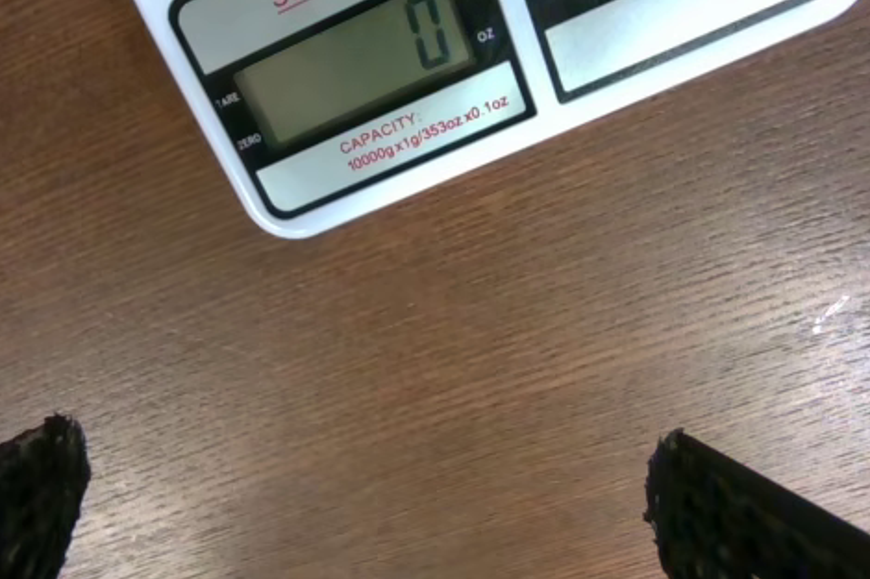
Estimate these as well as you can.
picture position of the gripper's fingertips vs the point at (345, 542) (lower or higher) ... Higher
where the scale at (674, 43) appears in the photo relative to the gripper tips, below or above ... Above
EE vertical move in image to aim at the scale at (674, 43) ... Up
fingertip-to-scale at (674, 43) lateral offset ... Right 6.7 centimetres
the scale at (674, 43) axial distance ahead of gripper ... 7.0 centimetres
